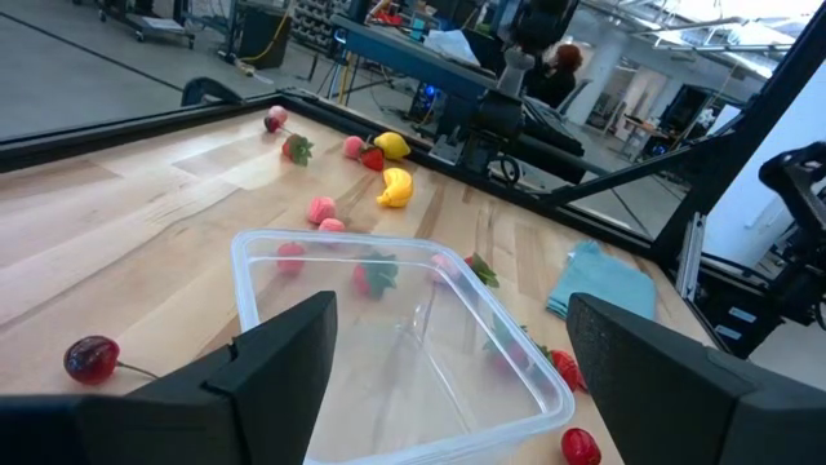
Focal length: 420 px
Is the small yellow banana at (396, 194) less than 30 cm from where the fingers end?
no

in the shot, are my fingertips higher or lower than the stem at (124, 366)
higher

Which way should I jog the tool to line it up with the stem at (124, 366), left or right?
left

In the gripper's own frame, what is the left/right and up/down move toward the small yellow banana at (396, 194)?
3.8 cm to the left / 7.9 cm down

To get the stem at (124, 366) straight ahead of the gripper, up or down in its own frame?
down

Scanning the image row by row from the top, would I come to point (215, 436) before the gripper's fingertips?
no

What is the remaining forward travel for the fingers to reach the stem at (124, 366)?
10.6 cm

